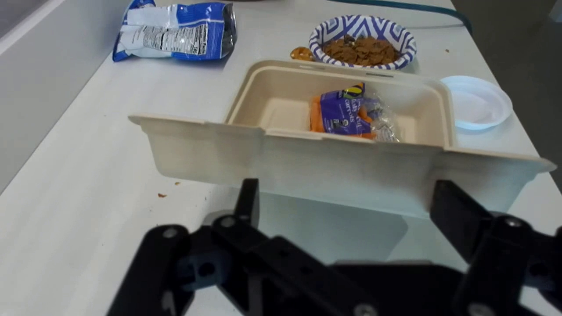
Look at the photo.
[request] Which is the more faraway one, the point at (421, 66) or the point at (223, 235)?
[reply] Looks like the point at (421, 66).
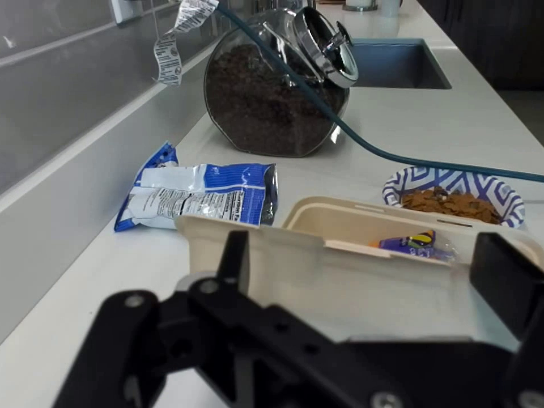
[request] Which is the more faraway one, the point at (37, 138) or the point at (111, 104)?
[reply] Looks like the point at (111, 104).
